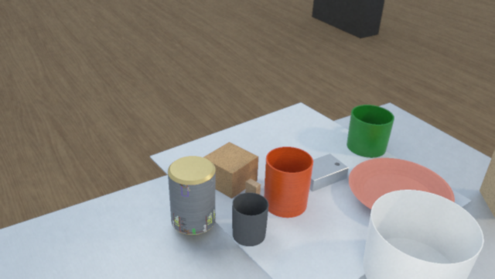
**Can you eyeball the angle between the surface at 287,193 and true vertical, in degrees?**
approximately 1°

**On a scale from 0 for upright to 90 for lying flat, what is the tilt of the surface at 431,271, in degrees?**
approximately 2°

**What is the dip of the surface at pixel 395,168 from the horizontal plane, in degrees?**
approximately 34°

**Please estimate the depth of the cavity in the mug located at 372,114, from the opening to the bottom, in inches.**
approximately 3 in

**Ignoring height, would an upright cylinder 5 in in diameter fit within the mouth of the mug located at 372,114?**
nope

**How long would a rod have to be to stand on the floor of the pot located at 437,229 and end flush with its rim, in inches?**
approximately 4 in

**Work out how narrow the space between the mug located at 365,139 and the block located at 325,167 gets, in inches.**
approximately 3 in

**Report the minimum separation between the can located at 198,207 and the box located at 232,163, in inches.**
approximately 2 in

